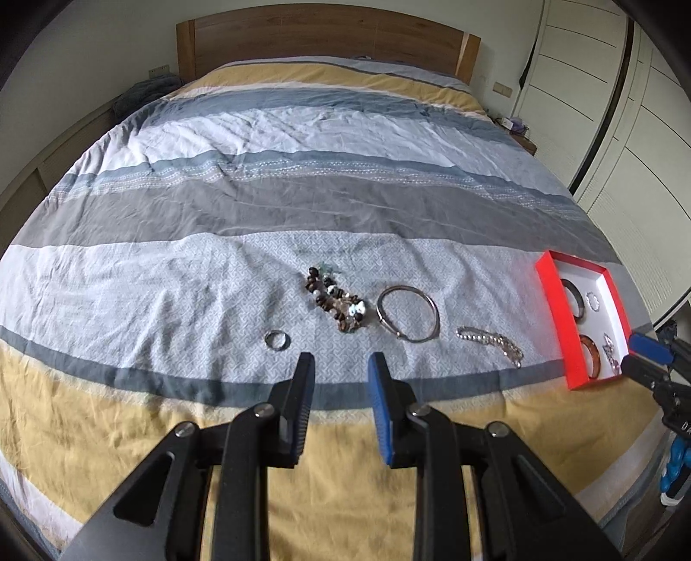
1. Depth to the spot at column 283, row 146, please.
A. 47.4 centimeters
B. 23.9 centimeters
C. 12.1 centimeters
A
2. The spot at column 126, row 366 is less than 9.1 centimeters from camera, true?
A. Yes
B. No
B
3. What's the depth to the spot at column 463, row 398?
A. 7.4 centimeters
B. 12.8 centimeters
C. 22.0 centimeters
C
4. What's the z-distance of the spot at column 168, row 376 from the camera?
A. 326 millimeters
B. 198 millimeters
B
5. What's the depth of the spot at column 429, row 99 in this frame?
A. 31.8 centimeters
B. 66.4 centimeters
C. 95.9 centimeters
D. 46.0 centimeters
C
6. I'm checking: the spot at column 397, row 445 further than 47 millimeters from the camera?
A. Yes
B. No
A
